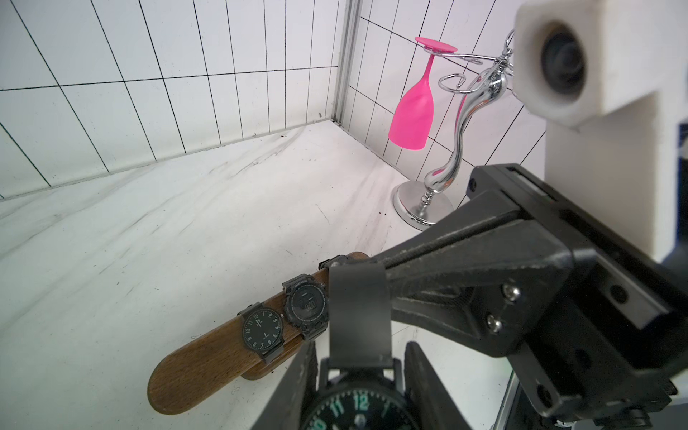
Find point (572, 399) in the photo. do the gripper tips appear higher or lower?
The gripper tips are higher in the photo.
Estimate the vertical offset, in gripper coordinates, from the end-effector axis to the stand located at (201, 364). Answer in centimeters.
The gripper should go 12.3 centimeters down.
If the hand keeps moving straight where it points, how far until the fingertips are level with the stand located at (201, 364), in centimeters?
Looks like 7.5 centimeters.
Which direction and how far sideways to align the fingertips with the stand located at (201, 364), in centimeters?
I'd say 13.7 centimeters to the left.
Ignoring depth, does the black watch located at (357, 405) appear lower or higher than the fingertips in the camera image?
In the camera image, the black watch located at (357, 405) appears lower than the fingertips.
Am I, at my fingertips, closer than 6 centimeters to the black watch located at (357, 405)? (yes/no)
yes
